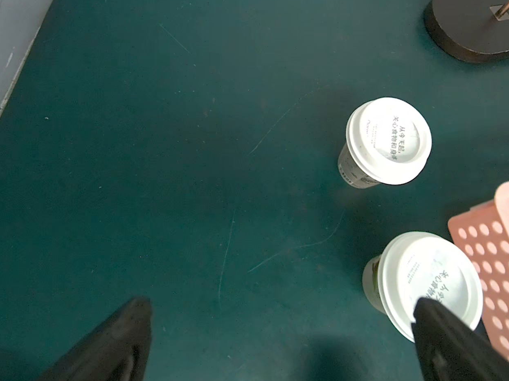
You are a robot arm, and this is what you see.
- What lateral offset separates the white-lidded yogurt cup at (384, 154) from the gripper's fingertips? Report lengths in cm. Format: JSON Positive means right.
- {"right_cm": 8.6}
